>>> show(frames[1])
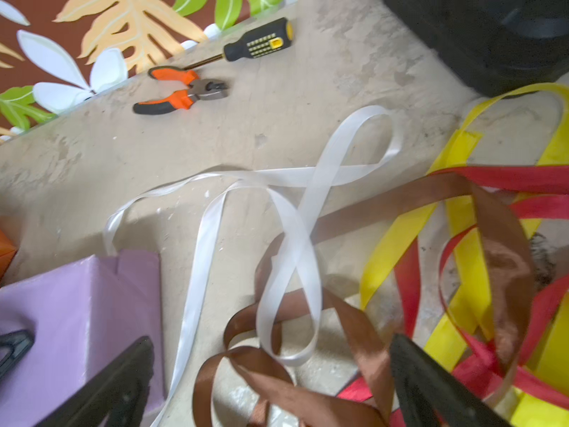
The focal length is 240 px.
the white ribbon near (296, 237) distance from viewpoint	23.1 cm
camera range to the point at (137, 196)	31.0 cm
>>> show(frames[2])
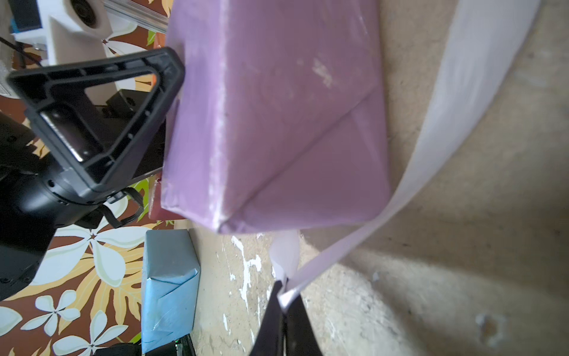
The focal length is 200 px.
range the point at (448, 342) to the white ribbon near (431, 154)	6.4 cm
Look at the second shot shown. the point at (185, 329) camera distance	35.6 cm
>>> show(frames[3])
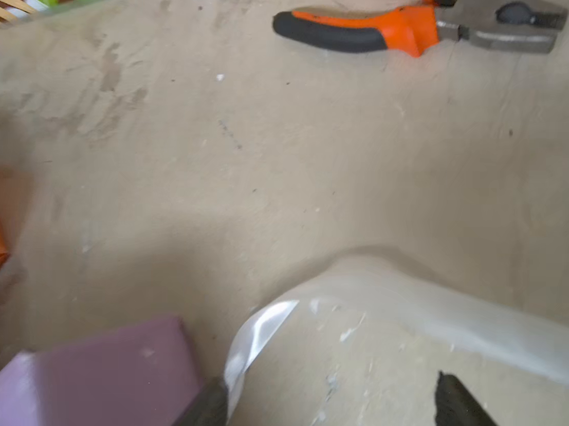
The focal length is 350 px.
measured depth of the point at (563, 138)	13.8 cm
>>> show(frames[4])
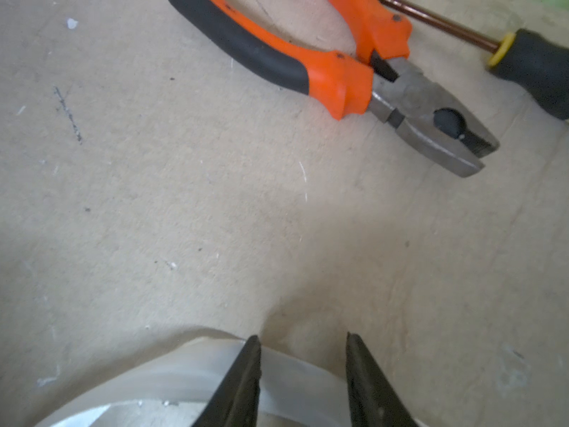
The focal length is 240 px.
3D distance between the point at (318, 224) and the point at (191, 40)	10.6 cm
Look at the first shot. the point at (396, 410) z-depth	16.9 cm
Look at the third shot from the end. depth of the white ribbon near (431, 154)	7.8 cm
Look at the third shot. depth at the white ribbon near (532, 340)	13.0 cm
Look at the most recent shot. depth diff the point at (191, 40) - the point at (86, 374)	2.2 cm
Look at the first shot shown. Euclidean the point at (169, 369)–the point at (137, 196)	20.1 cm
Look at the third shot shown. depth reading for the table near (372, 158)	18.1 cm
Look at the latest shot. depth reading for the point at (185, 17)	12.0 cm
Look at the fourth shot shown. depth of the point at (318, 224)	10.6 cm
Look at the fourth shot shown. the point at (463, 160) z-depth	9.1 cm
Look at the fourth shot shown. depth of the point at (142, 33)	12.4 cm
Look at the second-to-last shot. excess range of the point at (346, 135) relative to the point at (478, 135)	3.6 cm
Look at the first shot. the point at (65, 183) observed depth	36.7 cm
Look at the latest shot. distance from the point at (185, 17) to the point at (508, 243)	18.2 cm
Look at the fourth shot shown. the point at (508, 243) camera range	10.2 cm
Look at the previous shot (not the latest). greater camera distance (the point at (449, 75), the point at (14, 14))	the point at (14, 14)
